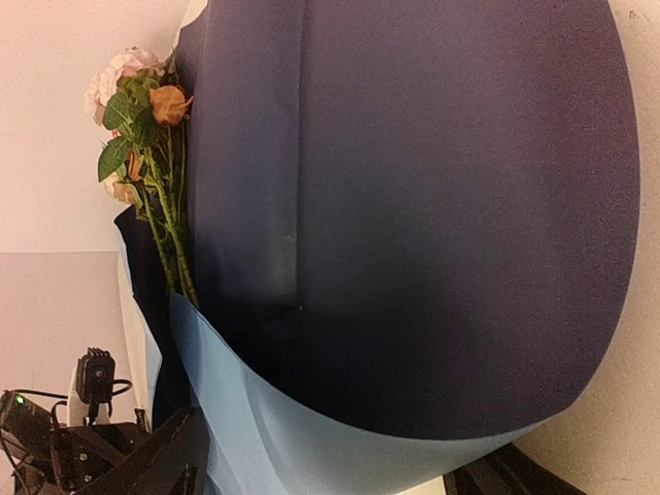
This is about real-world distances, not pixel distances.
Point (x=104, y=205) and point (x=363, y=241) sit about 79.0 centimeters from each other.
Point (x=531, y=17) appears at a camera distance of 7.0 centimeters.
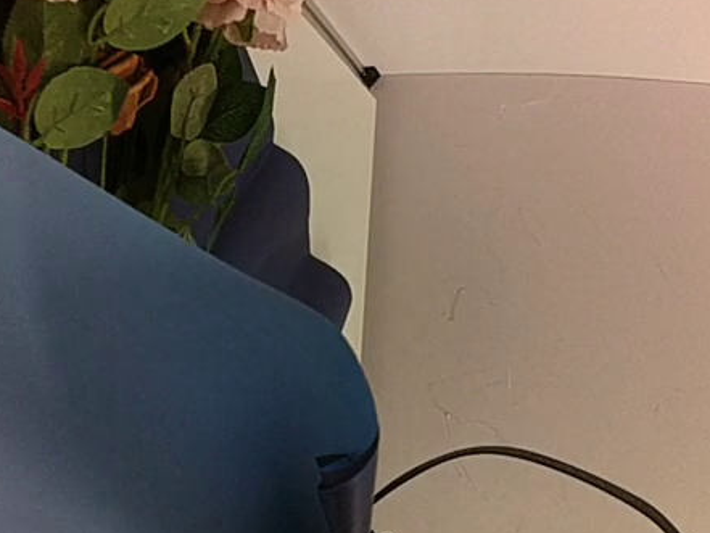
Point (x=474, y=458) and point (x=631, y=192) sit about 39.6 centimeters from each other.
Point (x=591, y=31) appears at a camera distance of 53.4 centimeters.
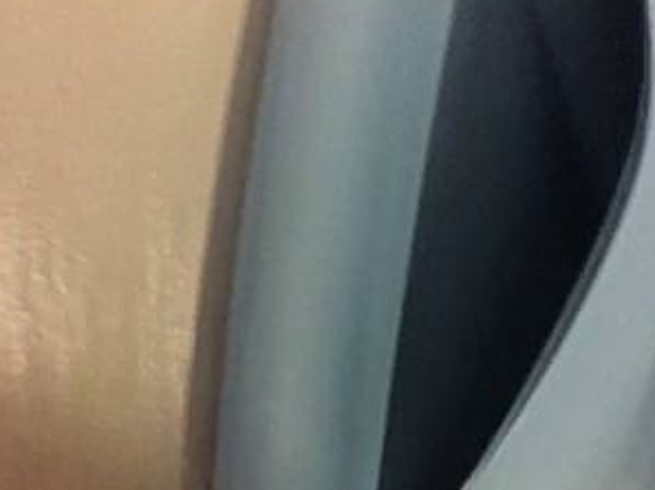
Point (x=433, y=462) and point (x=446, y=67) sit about 5.0 centimeters from each other.
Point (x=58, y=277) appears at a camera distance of 5.8 centimeters.
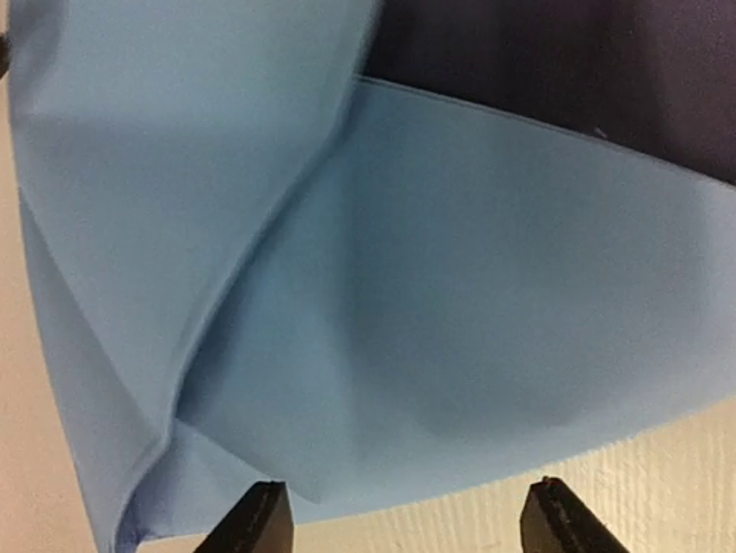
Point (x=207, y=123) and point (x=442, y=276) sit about 10.5 centimeters from each other.
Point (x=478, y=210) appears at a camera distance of 16.1 centimeters.
